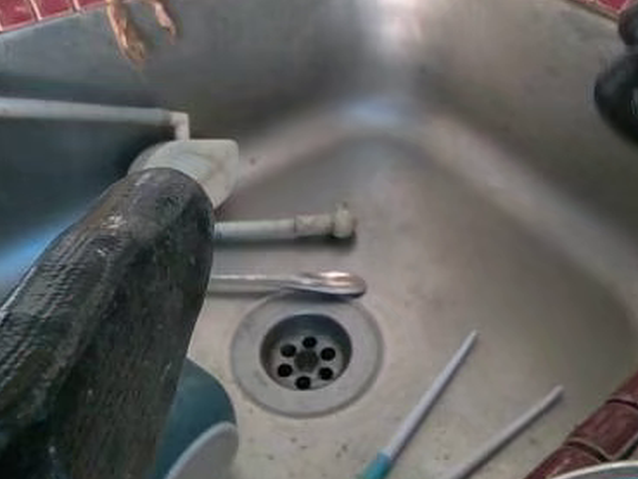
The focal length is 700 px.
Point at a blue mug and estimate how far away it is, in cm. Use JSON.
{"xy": [197, 445], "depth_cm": 28.0}
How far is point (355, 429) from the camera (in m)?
0.359
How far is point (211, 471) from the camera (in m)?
0.294
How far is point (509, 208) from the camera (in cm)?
47.2
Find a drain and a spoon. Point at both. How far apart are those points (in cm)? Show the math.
Drain: at (305, 355), depth ≈ 39.3 cm
Spoon: at (332, 284), depth ≈ 42.4 cm
Gap in the image plane ≈ 3.7 cm
Depth gap = 42.4 - 39.3 = 3.1 cm
Distance = sqrt(gap in the image plane^2 + depth gap^2) = sqrt(3.7^2 + 3.1^2) = 4.8 cm
